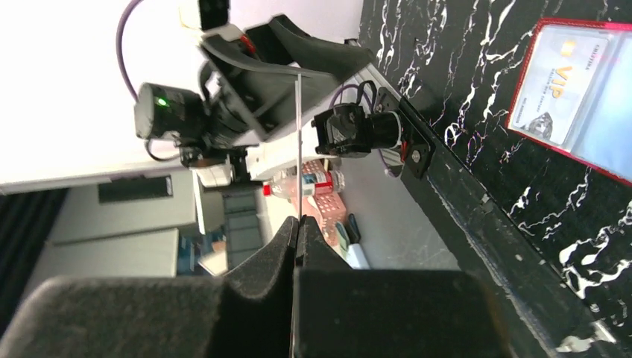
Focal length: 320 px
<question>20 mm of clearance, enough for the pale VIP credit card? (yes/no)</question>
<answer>No.</answer>
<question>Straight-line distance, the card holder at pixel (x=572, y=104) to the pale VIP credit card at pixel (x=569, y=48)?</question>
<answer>About 45 mm apart.</answer>
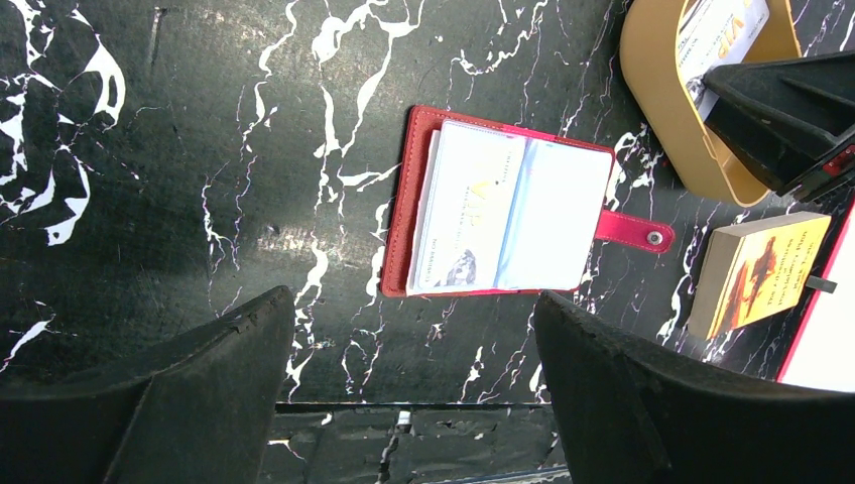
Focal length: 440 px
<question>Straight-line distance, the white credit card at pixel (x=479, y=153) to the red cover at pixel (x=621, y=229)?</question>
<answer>About 140 mm apart.</answer>
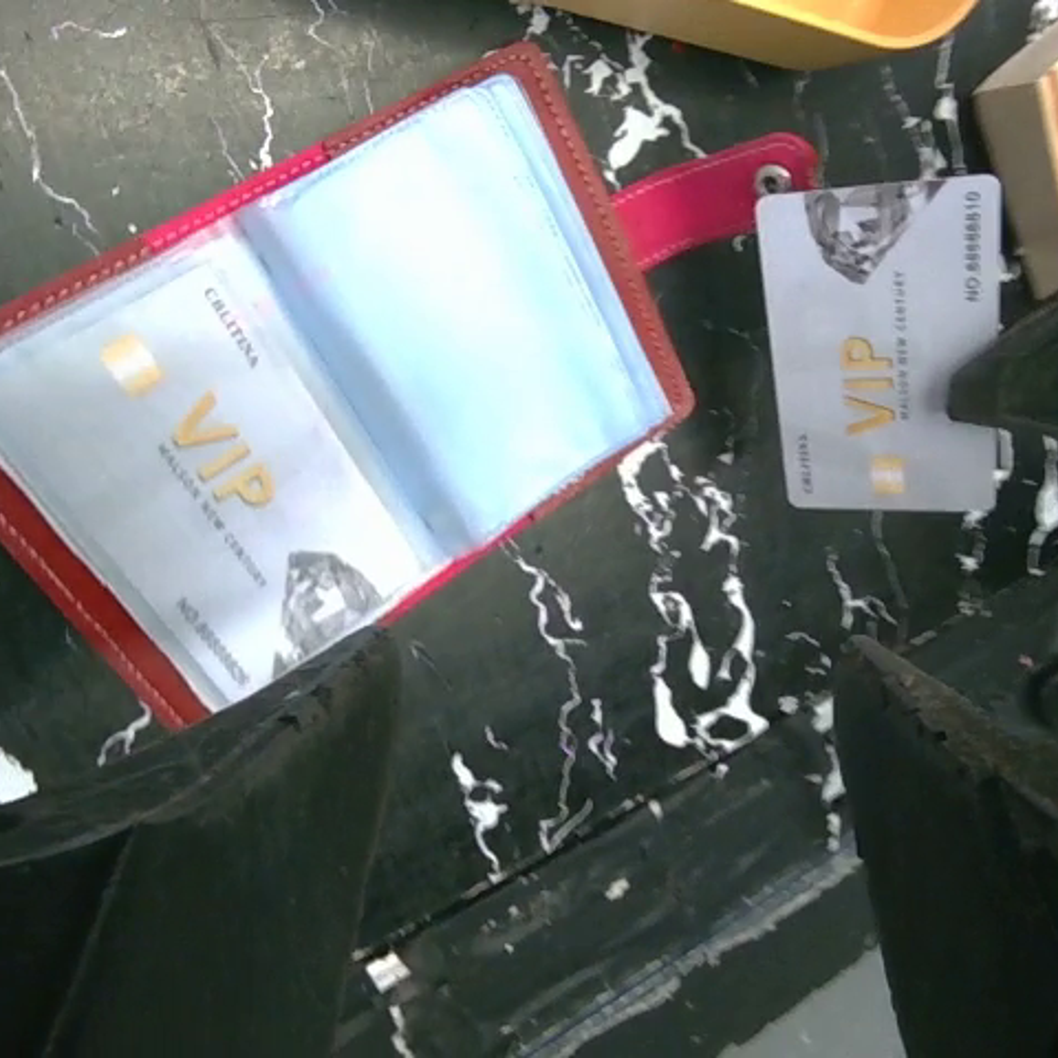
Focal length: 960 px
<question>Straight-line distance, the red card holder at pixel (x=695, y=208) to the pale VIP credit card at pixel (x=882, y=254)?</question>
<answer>About 57 mm apart.</answer>
